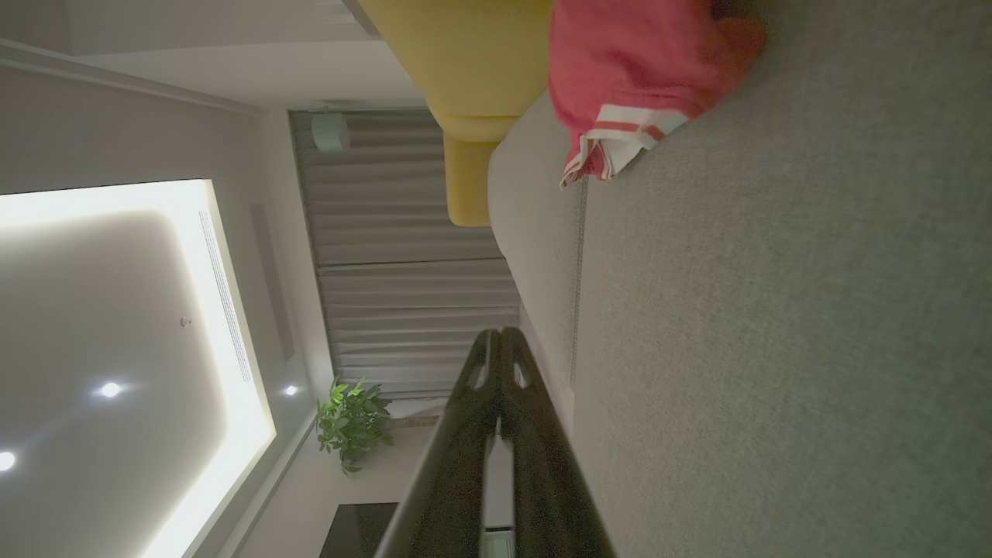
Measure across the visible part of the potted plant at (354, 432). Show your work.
Actual size ≈ 74.3 cm
Endpoints: (352, 387), (357, 471)
Size in pixels = √((357 - 352)² + (471 - 387)²) = 84 px
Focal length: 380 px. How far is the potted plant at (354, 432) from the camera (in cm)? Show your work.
Distance from the camera = focal length × actual size / size in pixels = 380 × 74.3 / 84 = 336.1 cm
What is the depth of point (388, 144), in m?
3.414
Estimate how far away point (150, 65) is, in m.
1.717
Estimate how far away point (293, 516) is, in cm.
288.5
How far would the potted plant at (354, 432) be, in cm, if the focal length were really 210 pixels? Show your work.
Distance from the camera = focal length × actual size / size in pixels = 210 × 74.3 / 84 = 185.8 cm
